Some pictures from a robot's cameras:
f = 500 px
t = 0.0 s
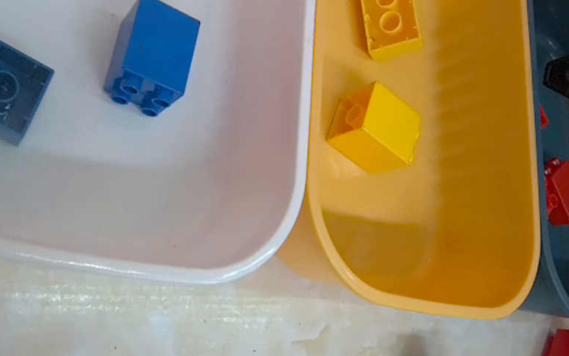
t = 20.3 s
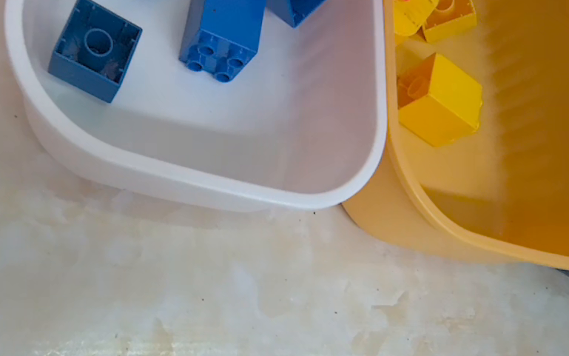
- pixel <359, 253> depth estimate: 291 millimeters.
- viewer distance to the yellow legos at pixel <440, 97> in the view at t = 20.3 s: 306 millimeters.
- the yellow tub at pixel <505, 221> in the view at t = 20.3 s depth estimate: 352 millimeters.
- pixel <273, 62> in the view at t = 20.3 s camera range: 292 millimeters.
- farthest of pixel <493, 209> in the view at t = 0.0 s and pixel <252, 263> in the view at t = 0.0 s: Pixel <493, 209> in the view at t = 0.0 s.
